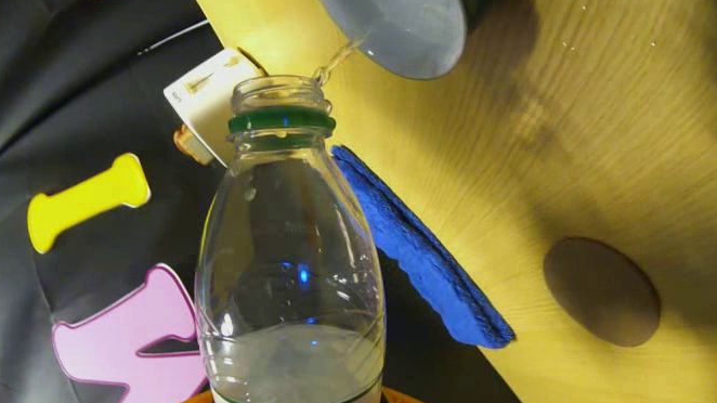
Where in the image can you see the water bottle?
(291, 304)

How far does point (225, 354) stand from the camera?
88mm

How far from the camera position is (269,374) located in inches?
3.34

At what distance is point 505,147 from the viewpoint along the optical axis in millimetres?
187

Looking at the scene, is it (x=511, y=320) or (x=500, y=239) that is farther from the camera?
(x=511, y=320)

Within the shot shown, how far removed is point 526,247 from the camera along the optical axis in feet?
0.759

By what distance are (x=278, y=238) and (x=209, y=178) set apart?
0.540m

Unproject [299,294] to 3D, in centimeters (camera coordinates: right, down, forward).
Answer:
(-1.6, 2.8, 8.9)

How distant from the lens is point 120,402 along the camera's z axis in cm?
33.5

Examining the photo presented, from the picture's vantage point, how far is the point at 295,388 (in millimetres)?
84

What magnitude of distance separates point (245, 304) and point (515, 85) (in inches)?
6.14

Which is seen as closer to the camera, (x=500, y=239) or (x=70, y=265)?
(x=500, y=239)

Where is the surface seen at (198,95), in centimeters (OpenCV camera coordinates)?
(-22.9, -18.5, 45.5)

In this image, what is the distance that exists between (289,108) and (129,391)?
52.1 centimetres

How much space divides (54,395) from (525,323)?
2.352 ft

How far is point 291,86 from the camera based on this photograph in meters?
0.098

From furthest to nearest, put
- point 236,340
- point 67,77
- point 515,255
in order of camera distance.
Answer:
point 67,77 → point 515,255 → point 236,340

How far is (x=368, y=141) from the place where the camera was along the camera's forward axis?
37.0cm
